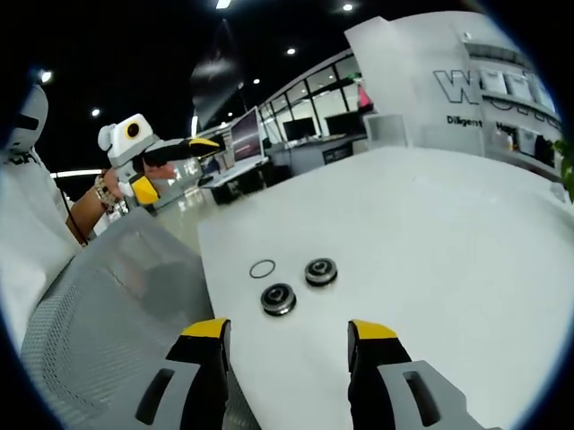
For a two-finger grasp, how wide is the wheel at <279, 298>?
0.042 m
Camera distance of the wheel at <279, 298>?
0.210 m
